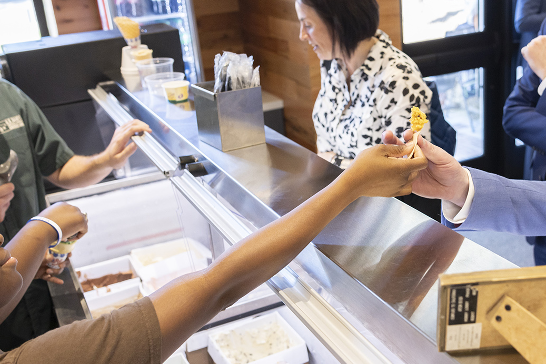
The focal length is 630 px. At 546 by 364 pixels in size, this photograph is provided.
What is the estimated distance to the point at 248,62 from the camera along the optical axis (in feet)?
5.92

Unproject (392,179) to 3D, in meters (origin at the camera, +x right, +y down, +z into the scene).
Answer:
(0.25, -0.01, 1.29)

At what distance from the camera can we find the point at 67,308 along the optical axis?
214cm

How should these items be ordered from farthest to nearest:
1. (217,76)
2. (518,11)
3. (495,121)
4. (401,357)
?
(495,121) > (518,11) > (217,76) > (401,357)

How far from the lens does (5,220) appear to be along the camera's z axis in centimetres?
239

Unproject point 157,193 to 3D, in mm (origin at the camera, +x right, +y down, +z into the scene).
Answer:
(-479, 49, 2762)

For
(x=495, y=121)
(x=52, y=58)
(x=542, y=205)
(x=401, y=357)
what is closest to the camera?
(x=401, y=357)

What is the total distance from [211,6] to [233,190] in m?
3.87

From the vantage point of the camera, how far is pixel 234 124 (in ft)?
5.98

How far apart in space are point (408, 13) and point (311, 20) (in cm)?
253

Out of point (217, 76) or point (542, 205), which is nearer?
point (542, 205)

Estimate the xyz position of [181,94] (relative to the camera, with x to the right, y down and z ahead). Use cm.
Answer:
(-33, -32, 239)

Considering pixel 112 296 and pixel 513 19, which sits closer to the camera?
pixel 112 296

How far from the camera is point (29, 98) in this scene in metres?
2.58

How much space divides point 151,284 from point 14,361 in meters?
1.44

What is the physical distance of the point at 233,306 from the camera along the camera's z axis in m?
2.00

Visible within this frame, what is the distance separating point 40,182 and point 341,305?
176 centimetres

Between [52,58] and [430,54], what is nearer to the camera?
[52,58]

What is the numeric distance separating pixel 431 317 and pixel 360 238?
0.31m

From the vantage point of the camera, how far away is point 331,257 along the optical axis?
115 centimetres

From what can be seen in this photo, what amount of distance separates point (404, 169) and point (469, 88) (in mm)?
4226

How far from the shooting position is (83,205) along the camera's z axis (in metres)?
2.67

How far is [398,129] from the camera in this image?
2.36m
